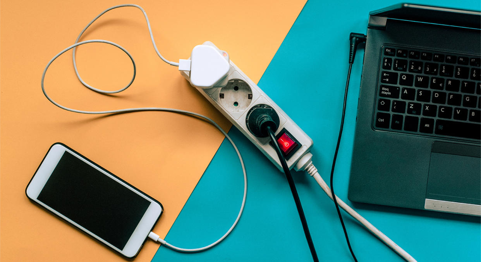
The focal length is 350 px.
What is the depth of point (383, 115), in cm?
41.1
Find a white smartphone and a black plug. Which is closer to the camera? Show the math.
White smartphone: at (93, 200), depth ≈ 43.5 cm
Black plug: at (261, 120), depth ≈ 38.0 cm
Compare the depths: 38.0 < 43.5
Answer: black plug
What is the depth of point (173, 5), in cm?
44.5
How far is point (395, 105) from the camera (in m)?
0.410
